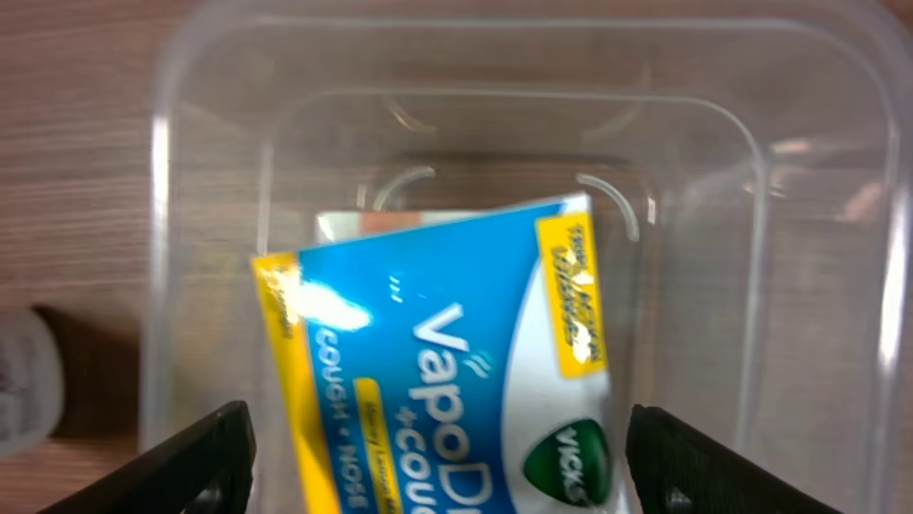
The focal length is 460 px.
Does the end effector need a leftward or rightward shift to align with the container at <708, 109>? Right
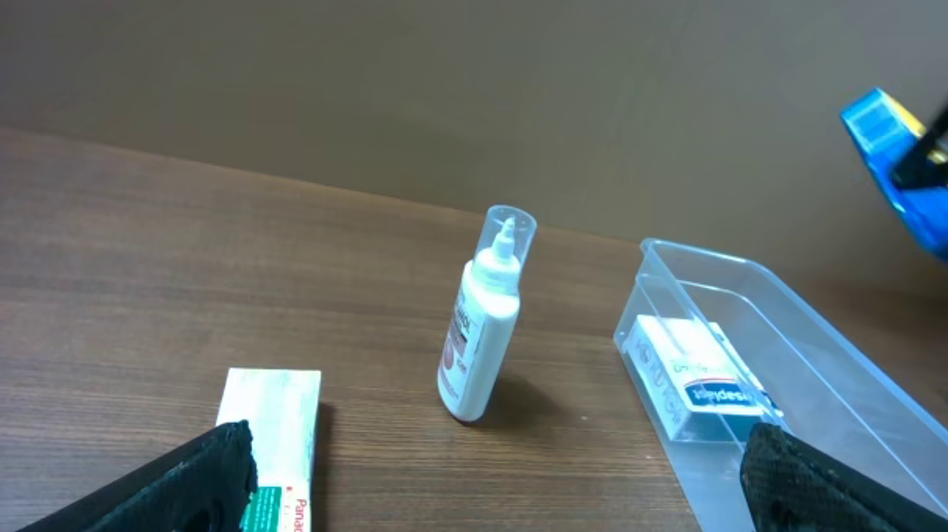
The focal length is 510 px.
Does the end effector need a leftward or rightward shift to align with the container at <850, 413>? Right
